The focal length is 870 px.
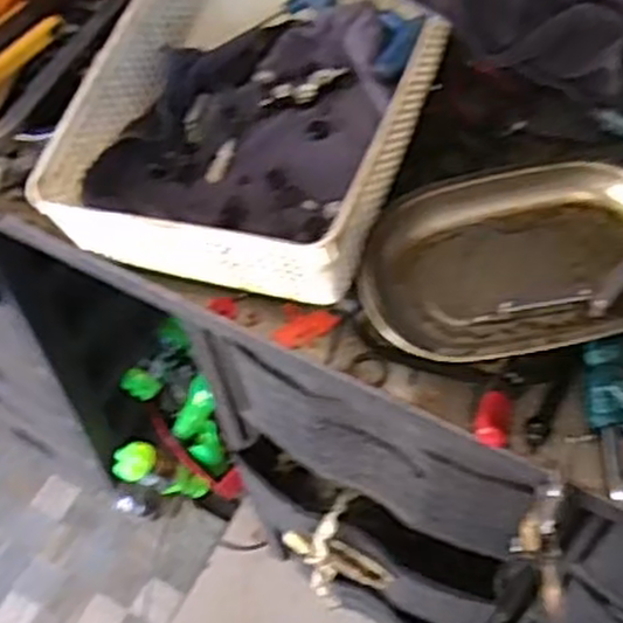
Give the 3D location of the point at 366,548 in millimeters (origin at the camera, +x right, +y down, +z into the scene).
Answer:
(56, 241, 877)

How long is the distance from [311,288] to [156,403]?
813mm

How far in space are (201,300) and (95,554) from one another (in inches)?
35.43

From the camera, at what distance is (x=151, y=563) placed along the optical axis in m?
1.396

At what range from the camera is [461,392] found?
0.624 m

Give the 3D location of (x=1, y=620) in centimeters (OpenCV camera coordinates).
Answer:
(-50.2, 50.0, 138.6)

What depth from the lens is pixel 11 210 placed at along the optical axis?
2.337 ft

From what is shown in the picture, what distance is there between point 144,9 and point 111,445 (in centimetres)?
79.9

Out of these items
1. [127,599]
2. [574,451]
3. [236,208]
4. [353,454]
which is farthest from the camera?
[127,599]

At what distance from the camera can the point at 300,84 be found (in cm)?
72.6

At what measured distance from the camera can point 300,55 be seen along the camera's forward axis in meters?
0.748

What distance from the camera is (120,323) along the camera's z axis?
1216mm

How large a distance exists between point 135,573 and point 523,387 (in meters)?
0.969

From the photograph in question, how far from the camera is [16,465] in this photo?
148.4cm

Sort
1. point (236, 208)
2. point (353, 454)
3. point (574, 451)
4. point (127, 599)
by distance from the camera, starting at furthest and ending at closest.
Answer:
point (127, 599) > point (353, 454) > point (236, 208) > point (574, 451)

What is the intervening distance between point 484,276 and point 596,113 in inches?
7.60

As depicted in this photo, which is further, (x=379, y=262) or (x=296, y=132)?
(x=296, y=132)

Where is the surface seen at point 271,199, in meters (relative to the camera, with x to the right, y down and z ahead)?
(-0.031, -0.087, 0.684)

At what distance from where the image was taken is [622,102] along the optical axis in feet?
2.410

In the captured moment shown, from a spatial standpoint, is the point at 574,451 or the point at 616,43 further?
the point at 616,43

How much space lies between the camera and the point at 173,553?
1.407m

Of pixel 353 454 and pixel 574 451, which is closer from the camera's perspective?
pixel 574 451

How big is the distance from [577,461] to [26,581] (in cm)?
111.2
